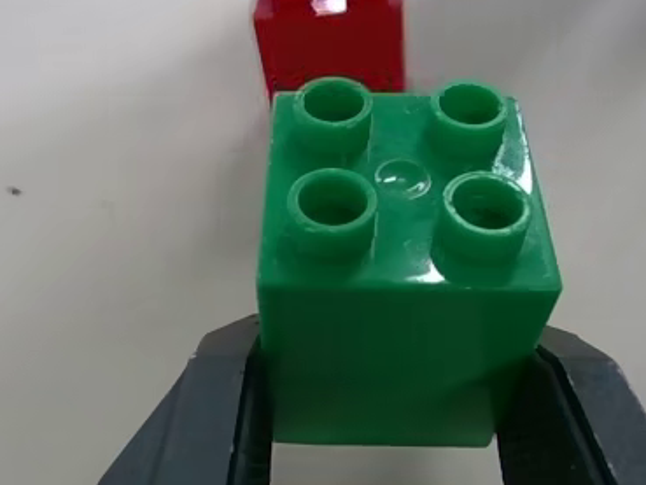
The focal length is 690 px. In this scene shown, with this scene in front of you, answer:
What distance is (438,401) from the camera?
8.4 cm

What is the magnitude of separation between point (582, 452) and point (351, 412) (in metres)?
0.030

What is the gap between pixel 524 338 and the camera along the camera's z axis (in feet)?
0.248

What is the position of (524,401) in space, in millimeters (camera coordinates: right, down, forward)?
(24, 19, 80)

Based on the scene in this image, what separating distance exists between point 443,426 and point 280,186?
3.7 centimetres

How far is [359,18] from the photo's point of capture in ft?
0.514

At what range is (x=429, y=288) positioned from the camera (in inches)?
2.80

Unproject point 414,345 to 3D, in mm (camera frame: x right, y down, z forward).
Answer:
(10, 12, 77)

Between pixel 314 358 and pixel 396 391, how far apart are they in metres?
0.011

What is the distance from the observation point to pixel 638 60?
7.08 inches

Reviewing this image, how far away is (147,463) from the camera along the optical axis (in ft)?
0.206

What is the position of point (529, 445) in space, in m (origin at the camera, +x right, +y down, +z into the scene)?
(0.024, 0.023, 0.077)

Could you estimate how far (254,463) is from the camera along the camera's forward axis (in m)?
0.069

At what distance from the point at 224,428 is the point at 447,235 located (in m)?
0.030

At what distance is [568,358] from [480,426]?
0.057ft

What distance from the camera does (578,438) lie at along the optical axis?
65 mm

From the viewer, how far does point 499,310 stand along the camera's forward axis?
73mm

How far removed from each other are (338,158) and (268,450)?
3.6 centimetres
